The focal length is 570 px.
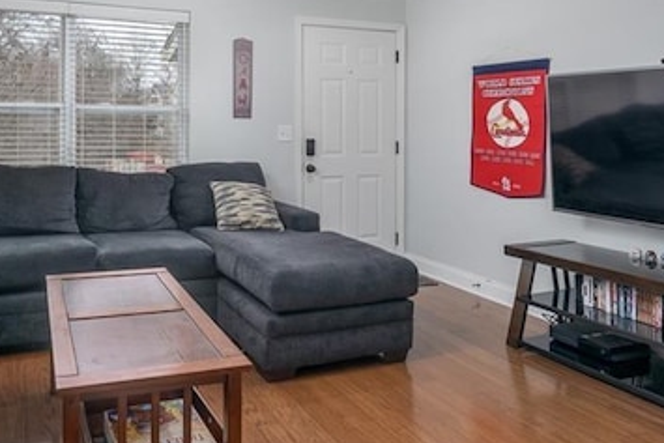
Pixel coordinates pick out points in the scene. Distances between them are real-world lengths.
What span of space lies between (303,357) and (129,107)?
89.6 inches

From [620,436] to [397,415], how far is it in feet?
2.79

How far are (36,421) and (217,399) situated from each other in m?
0.78

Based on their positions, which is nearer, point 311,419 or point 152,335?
point 152,335

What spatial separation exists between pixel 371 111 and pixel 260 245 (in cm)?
213

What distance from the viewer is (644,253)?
3300mm

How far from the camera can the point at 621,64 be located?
3516 mm

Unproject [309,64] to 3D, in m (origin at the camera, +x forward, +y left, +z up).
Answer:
(4.62, 0.20, 1.29)

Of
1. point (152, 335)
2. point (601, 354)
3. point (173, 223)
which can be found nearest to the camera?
point (152, 335)

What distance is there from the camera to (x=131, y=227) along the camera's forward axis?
143 inches

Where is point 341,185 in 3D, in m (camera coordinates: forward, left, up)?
(4.89, -0.05, 0.31)

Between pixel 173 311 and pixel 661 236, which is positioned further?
pixel 661 236

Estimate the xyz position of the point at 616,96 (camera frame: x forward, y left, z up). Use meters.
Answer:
(3.27, -1.45, 0.67)

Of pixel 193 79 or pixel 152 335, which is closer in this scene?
pixel 152 335

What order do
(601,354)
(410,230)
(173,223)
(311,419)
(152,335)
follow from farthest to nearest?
(410,230)
(173,223)
(601,354)
(311,419)
(152,335)

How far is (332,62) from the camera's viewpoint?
472cm

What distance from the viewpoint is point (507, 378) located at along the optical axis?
10.1ft

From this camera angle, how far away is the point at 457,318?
3.94m

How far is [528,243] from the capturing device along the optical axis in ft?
12.2

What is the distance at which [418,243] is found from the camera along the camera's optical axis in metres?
5.13

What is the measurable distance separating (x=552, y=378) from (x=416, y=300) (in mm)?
1283

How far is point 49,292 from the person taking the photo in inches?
90.1

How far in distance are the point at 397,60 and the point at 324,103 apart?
31.4 inches
